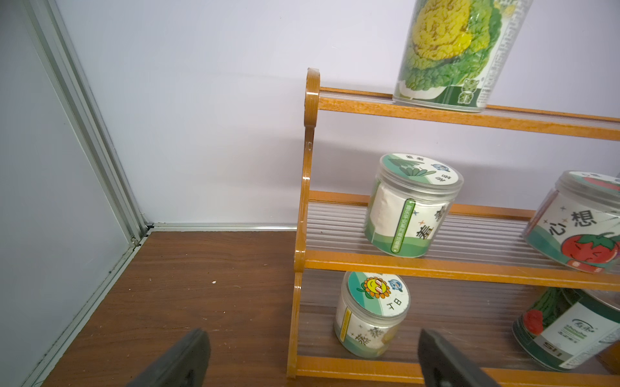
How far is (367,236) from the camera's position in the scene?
0.259m

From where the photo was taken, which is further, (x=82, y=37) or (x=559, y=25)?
(x=559, y=25)

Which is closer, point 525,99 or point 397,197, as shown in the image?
point 397,197

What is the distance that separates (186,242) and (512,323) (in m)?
0.603

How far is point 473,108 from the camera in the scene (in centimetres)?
18.5

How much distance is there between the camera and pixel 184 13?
12.90 inches

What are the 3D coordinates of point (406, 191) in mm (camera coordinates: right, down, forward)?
(92, -16, 208)

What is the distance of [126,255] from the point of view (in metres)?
0.464

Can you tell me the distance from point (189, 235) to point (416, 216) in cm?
45.9

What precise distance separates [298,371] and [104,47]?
0.536 metres

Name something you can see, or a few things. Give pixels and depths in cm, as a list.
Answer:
- sunflower jar (373,318): 24.8 cm

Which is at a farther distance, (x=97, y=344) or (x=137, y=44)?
(x=137, y=44)

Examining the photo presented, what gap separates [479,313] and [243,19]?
23.07 inches

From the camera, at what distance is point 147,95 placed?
0.386 metres

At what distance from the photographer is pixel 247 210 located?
52.3 cm

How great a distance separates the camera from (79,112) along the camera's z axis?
1.191 ft

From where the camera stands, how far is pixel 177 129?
420mm

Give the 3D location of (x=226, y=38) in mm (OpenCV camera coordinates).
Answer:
(-133, -257, 348)
